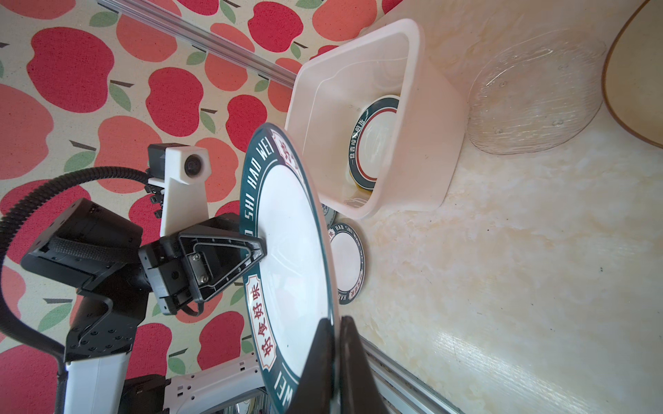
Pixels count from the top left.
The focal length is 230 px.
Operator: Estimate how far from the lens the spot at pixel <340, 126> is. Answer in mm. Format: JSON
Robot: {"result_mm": 577}
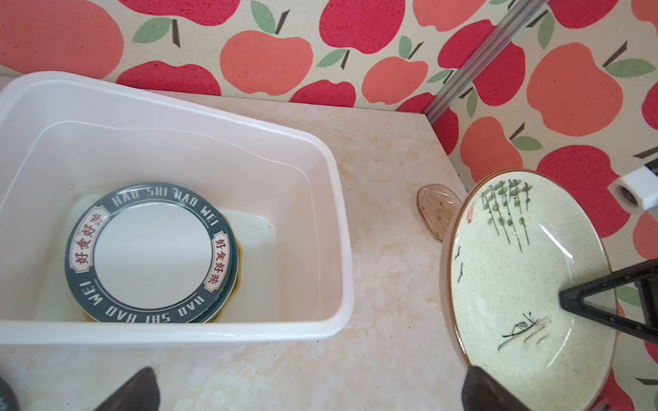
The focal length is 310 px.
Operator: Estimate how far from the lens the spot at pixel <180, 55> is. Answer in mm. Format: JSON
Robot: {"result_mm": 522}
